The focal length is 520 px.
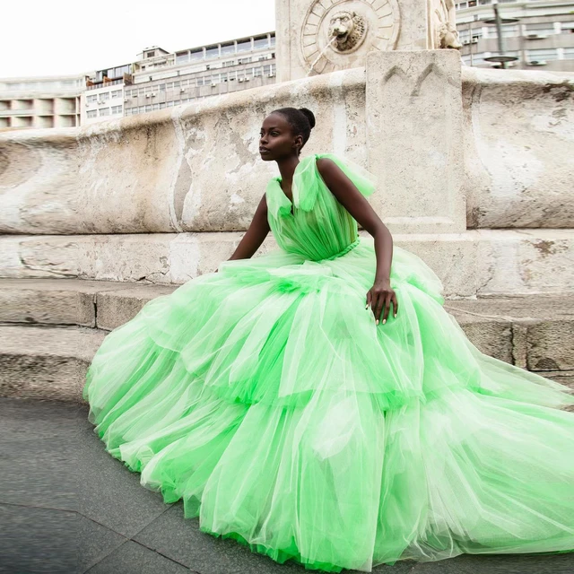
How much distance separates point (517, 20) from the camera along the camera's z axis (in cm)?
2872

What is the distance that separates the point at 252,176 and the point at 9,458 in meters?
2.20

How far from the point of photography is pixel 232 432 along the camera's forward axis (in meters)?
1.82

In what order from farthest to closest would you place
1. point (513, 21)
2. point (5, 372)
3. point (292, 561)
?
1. point (513, 21)
2. point (5, 372)
3. point (292, 561)

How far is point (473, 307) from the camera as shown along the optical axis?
2.84m

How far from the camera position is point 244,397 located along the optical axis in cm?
182

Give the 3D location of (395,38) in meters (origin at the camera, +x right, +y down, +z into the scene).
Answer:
(1.15, -2.64, 5.53)

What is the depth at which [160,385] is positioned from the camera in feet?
7.38

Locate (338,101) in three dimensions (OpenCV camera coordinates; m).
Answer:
(0.33, -1.18, 3.31)

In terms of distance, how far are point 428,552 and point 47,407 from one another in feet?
7.53

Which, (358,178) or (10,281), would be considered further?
(10,281)

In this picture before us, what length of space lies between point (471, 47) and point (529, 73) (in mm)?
30394

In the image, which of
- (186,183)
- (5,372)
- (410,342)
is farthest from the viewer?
(186,183)

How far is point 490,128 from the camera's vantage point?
3363 millimetres

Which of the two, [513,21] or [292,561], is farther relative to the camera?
[513,21]

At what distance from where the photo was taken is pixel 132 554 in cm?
148

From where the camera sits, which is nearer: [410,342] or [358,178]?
[410,342]

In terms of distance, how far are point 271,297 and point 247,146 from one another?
1.88 m

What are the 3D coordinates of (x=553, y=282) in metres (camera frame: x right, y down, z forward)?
(1.62, -0.03, 3.16)

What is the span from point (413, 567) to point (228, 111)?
3.11m

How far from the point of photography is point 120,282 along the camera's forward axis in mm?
4113

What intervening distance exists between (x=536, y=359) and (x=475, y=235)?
0.95m

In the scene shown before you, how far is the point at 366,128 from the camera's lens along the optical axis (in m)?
3.17
